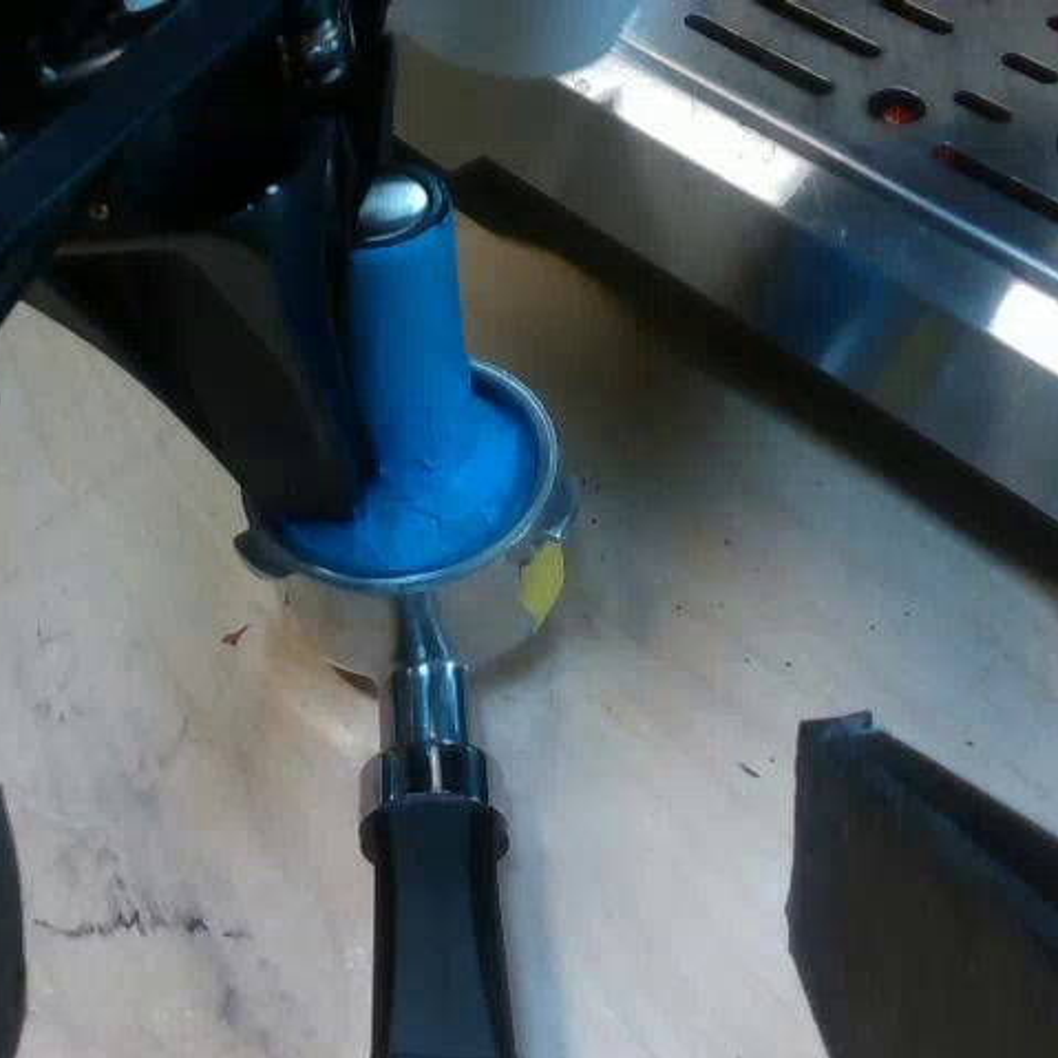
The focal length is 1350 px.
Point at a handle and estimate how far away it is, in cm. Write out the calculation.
Pixel: (434, 849)
Endpoints: (377, 930), (500, 926)
Span in pixels = √((500 − 377)² + (930 − 926)²) = 123 px
Physical span ≈ 2.0 cm
Distance = focal length × physical span / span in pixels = 1350 × 2.0 / 123 = 22.0 cm
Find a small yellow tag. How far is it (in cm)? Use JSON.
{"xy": [542, 575], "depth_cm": 24.7}
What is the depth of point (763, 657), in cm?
26.4
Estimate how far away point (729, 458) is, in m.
0.292
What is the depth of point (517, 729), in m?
0.260
